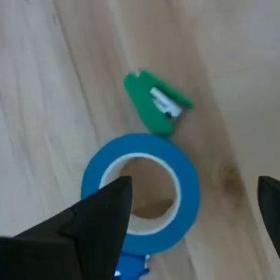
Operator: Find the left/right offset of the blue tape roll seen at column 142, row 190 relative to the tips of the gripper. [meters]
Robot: left 0.029 m
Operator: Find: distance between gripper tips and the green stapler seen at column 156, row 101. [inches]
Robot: 2.1 in
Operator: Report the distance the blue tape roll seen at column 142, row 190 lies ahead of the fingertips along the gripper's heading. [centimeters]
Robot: 3.7 cm
